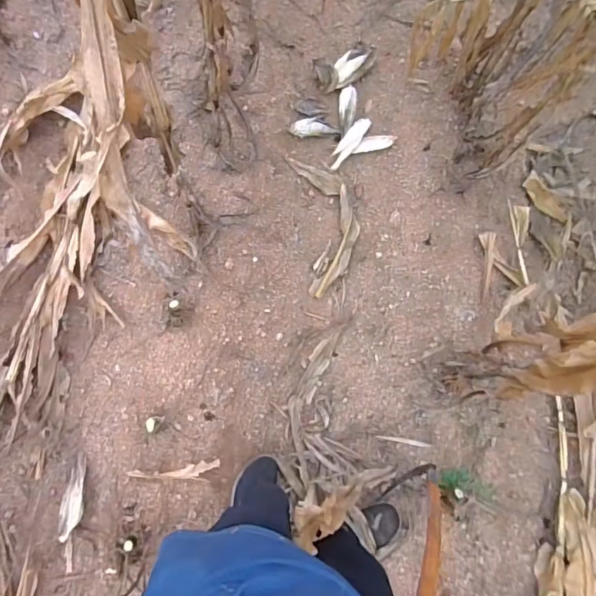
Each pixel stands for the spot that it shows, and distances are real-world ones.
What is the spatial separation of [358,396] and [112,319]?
812 millimetres

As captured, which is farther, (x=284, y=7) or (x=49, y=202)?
(x=284, y=7)

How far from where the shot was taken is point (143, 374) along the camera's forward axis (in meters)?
1.34

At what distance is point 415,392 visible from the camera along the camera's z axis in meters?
1.43

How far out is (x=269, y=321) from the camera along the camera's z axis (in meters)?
1.47

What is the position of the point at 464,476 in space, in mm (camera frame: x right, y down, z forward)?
(472, 506, 1368)

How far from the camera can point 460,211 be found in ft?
5.14

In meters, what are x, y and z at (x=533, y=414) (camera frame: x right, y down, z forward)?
(0.754, 0.371, 1.545)

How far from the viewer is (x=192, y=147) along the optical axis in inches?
59.06

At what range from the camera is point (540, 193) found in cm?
168.1

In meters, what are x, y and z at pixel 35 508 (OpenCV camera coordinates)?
(-0.713, 0.571, 1.226)

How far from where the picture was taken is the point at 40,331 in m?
1.33

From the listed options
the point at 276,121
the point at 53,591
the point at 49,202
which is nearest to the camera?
the point at 53,591

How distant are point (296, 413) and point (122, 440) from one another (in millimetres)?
520

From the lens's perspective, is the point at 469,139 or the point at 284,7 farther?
the point at 284,7

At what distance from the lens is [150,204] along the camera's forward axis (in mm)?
1480

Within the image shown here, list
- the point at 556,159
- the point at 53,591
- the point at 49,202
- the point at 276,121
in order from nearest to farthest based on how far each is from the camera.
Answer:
the point at 53,591 < the point at 49,202 < the point at 276,121 < the point at 556,159

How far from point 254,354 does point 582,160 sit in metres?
1.44

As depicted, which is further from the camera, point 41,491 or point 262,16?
point 262,16

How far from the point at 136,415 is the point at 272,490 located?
44.7 centimetres

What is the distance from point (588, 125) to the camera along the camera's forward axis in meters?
1.81

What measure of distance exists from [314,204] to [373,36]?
2.585 ft

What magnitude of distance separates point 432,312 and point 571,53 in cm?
85.2
